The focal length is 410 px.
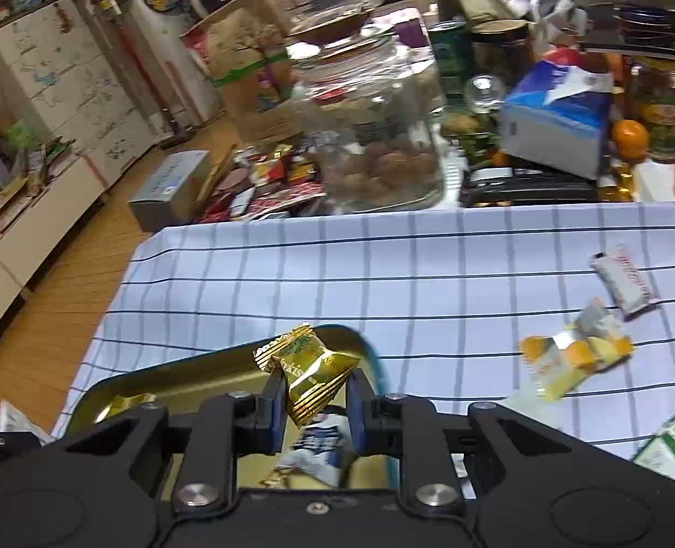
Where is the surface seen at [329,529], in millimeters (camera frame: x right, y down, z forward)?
(-1, 36, 49)

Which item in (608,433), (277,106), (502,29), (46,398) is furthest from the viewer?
(46,398)

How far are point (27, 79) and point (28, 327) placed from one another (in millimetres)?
1365

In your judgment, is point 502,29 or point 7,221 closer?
point 502,29

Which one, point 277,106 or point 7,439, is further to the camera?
point 277,106

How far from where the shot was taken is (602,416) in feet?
0.684

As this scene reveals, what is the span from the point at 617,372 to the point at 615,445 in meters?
0.053

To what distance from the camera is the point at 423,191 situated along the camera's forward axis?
1.359 feet

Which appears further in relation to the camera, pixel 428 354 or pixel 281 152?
pixel 281 152

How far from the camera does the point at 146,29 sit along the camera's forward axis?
73.16 inches

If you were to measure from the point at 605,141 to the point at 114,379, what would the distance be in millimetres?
537

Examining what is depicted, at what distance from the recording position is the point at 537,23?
0.520 metres

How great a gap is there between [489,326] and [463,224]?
89 mm

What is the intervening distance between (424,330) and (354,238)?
0.104 metres

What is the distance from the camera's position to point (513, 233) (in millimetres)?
312

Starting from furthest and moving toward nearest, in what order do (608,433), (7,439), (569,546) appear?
(608,433), (7,439), (569,546)

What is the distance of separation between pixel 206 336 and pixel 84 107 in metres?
2.284

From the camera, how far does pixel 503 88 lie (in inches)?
16.32

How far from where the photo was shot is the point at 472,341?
28.9 centimetres

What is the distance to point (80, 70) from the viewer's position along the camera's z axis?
1.846 m

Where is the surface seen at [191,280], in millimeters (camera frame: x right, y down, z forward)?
(-148, 6, 397)

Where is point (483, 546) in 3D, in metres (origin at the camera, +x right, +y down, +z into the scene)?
(0.020, 0.037, 0.044)

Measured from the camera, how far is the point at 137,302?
41.6 cm
